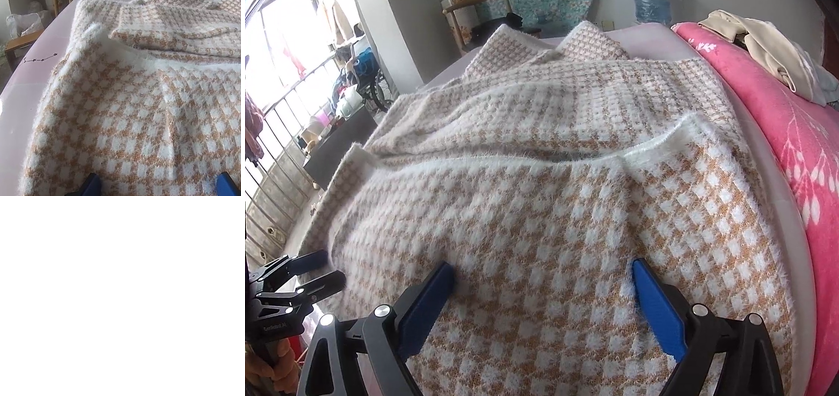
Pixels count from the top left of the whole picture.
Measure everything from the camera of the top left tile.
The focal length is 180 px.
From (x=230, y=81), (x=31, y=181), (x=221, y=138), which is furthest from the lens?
(x=230, y=81)

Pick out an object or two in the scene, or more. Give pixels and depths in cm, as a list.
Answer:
- fuzzy tan-and-white checked knit garment (173,105): 13.0 cm
- pale pink bed sheet (7,117): 16.7 cm

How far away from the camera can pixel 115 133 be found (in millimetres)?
127

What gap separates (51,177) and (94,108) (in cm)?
6.2

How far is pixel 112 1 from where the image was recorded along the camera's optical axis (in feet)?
0.947

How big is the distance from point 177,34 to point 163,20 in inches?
1.42

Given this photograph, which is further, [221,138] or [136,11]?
[136,11]

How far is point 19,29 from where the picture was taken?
1.196 m

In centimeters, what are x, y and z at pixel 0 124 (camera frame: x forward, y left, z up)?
(16.2, 12.7, -2.1)

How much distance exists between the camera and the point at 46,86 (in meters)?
0.191

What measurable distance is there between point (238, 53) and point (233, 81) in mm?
57

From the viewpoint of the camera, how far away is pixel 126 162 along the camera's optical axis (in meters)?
0.114

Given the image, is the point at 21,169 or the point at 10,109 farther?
the point at 10,109

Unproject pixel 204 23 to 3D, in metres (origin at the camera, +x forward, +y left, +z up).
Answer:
(0.244, -0.119, 0.118)

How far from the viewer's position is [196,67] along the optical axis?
0.538 feet

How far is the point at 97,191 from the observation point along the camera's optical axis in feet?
0.319

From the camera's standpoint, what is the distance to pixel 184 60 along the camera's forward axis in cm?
18.4

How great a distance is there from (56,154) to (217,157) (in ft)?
0.350
